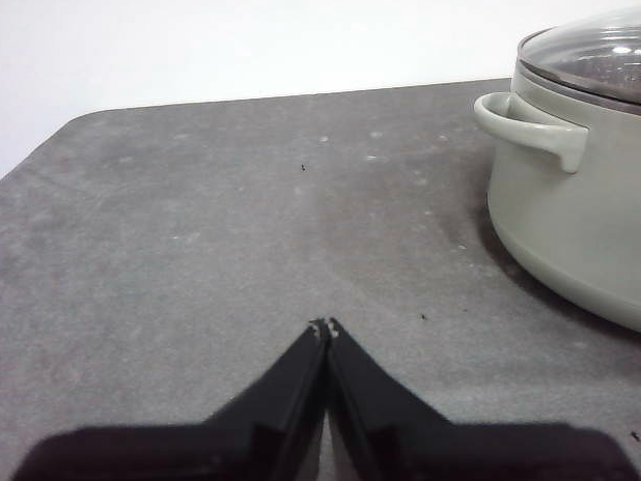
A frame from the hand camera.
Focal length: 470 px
Which of the spot at pixel (359, 189) and the spot at pixel (547, 275) is at the front, depth-wise? Reply in plain English.

The spot at pixel (547, 275), it seems.

By what amount is the spot at pixel (492, 43) deeper than the spot at pixel (352, 306)? Reply in plain English.

The spot at pixel (492, 43) is 42.1 centimeters farther back.

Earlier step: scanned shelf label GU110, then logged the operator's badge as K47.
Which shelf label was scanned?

GU110

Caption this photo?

A robot gripper points across a grey surface with a lidded pot on the right.

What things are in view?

A pale pot with a glass lid, a grey tabletop, a white background and dark gripper fingers.

At what distance from the camera does the spot at pixel (517, 302) appear? Reply in plain English.

I'd say 31.5 centimeters.

Between the pot at (577, 218) and the bare grey table at (193, 218), which is at greater depth? Reply in plain English.

The bare grey table, I'd say.

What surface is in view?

A mottled grey tabletop

